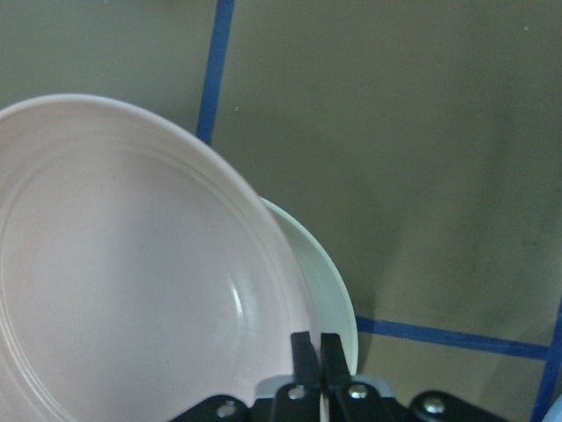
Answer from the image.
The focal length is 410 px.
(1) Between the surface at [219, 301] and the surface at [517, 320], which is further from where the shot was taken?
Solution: the surface at [517, 320]
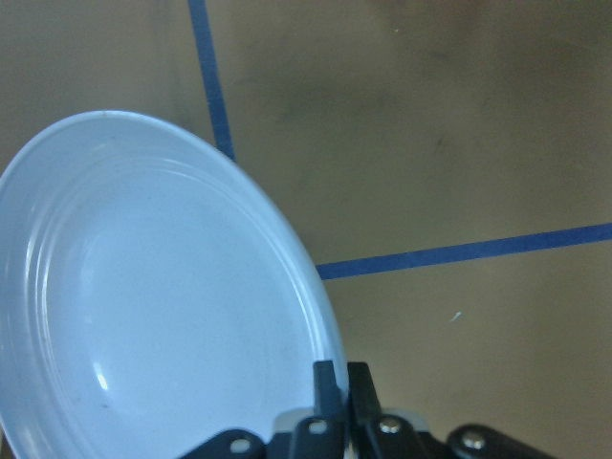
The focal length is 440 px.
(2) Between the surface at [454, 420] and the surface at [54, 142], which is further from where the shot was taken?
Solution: the surface at [454, 420]
